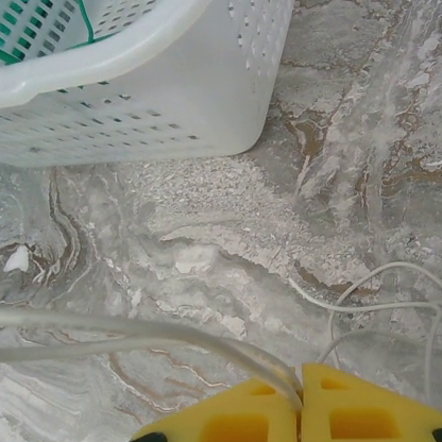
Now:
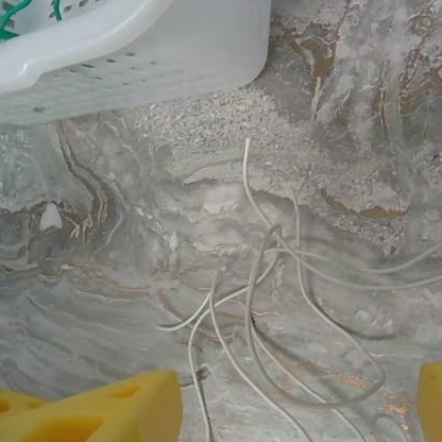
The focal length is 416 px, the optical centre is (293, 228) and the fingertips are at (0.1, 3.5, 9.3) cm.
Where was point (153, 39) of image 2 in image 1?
[153, 85]
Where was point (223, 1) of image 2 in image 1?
[225, 67]
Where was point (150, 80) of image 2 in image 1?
[146, 132]
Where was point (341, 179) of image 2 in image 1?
[316, 251]
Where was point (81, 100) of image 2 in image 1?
[77, 146]
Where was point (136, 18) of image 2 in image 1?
[135, 50]
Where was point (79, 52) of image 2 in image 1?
[76, 76]
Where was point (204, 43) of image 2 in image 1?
[201, 100]
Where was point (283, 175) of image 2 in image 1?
[259, 242]
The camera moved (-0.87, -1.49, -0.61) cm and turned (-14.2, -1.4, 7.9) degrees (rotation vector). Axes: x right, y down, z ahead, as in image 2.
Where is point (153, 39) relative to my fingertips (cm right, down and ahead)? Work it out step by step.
Same point in image 1: (153, 85)
Lens distortion: small
With the camera's turn undone = (153, 85) rotated by (14.2, 1.4, -7.9) degrees = (120, -18)
Disparity in y = -18 − 39 = -57 px
Pixels from centre = -18 − 228 = -246 px
Depth = (focal length × move down − pixels from centre × move ahead) ÷ disparity = (416 × (-1.49) − (-246) × (-0.61)) ÷ (-57) = (-619.84 − 150.06) ÷ (-57) = -769.9 ÷ (-57) = 13.5 cm
Right of the camera = (x − centre x) × depth ÷ focal length = (153 − 293) × 13.5 ÷ 416 = -4.5 cm
Down from the camera = (y − centre y) × depth ÷ focal length = (39 − 228) × 13.5 ÷ 416 = -6.1 cm
From the fingertips = (right, down, depth) − fingertips = (-4.5, -6.1, 13.5) − (0.1, 3.5, 9.3) = (-4.6, -9.6, 4.2) cm
Would closing now pinch that exact spot? no
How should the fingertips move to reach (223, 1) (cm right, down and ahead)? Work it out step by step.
Same point in image 1: (225, 67)
Lens distortion: small
With the camera's turn undone = (225, 67) rotated by (14.2, 1.4, -7.9) degrees = (195, -53)
Disparity in y = -53 − 1 = -54 px
Pixels from centre = -53 − 228 = -281 px
Depth = (focal length × move down − pixels from centre × move ahead) ÷ disparity = (416 × (-1.49) − (-281) × (-0.61)) ÷ (-54) = (-619.84 − 171.41) ÷ (-54) = -791.25 ÷ (-54) = 14.7 cm
Right of the camera = (x − centre x) × depth ÷ focal length = (223 − 293) × 14.7 ÷ 416 = -2.5 cm
Down from the camera = (y − centre y) × depth ÷ focal length = (1 − 228) × 14.7 ÷ 416 = -8.0 cm
From the fingertips = (right, down, depth) − fingertips = (-2.5, -8.0, 14.7) − (0.1, 3.5, 9.3) = (-2.6, -11.5, 5.4) cm
Would closing now pinch that exact spot? no
